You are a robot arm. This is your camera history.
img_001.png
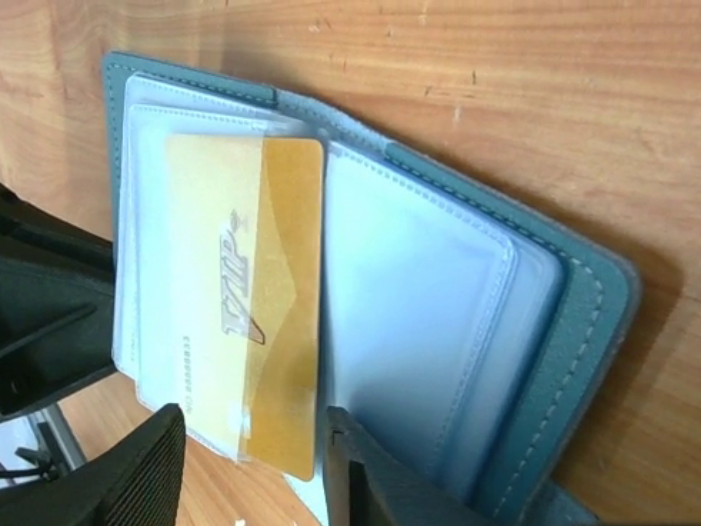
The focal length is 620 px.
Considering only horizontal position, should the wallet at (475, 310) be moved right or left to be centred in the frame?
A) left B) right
A)
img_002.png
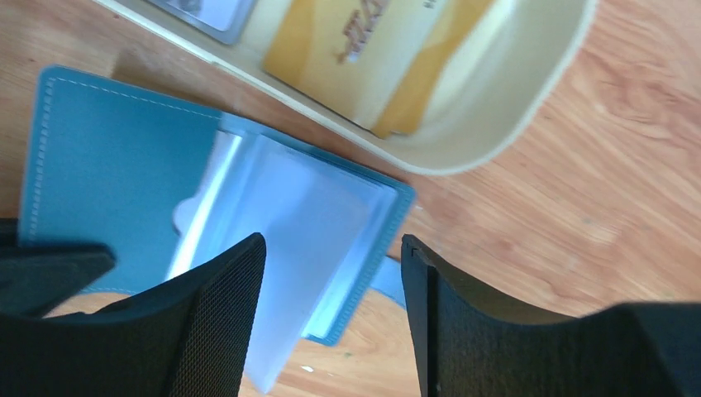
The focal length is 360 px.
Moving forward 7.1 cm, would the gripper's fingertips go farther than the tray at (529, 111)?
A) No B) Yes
B)
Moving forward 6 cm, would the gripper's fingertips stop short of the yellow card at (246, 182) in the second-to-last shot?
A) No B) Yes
A)
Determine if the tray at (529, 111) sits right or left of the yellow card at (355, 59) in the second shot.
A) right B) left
A)
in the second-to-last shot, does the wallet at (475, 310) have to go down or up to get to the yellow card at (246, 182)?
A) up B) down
A)
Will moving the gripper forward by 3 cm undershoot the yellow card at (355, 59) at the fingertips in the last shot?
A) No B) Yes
B)
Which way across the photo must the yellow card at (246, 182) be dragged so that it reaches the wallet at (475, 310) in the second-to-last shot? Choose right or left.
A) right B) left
A)
